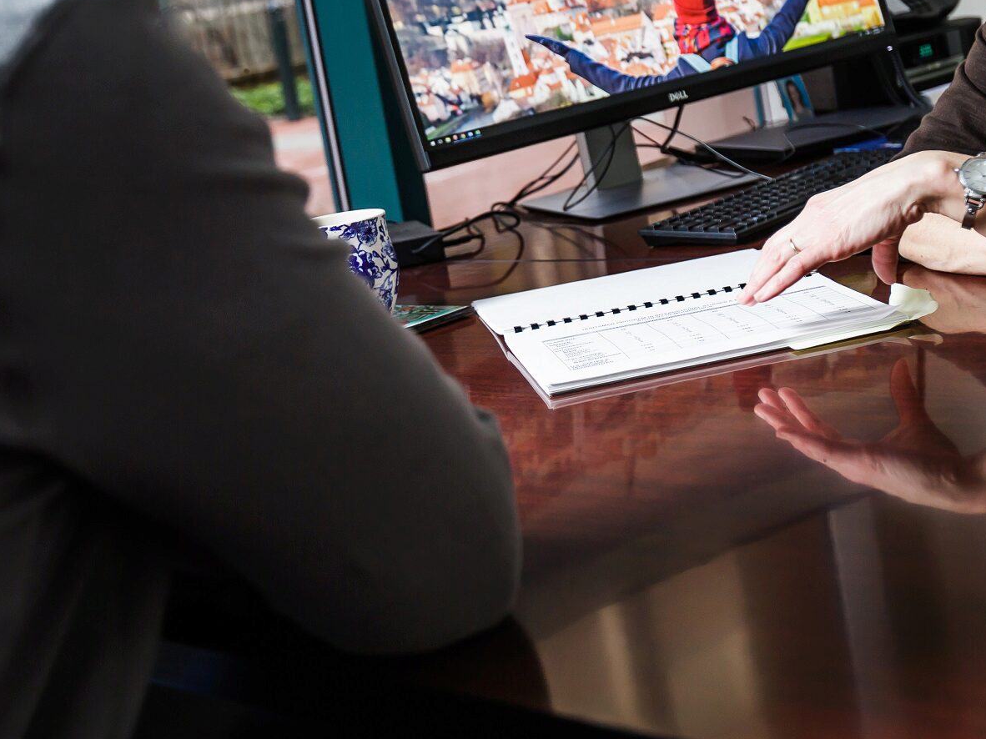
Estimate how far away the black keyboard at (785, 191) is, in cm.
162.9
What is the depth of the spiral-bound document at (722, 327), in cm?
123.0
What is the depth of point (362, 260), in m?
1.349
